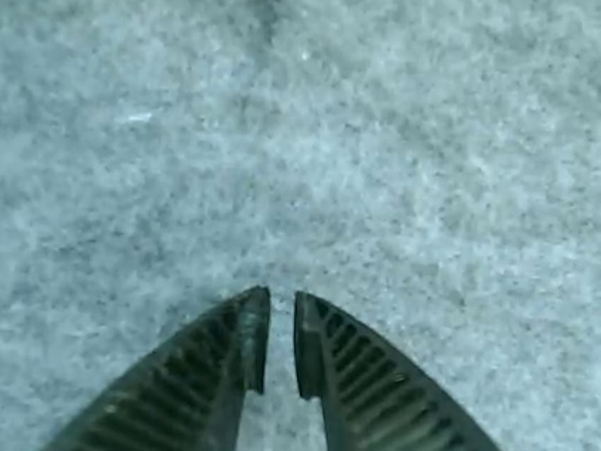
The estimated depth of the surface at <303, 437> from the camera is 5.2 in.
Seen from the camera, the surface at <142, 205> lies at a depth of 5.3 in.
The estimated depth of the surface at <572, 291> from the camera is 5.4 in.
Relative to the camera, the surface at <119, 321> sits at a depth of 5.2 in.
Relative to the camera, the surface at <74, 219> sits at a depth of 5.2 in.
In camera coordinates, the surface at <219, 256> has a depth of 5.3 in.
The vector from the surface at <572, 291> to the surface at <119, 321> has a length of 3.8 in.
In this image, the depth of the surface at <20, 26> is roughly 5.3 in.
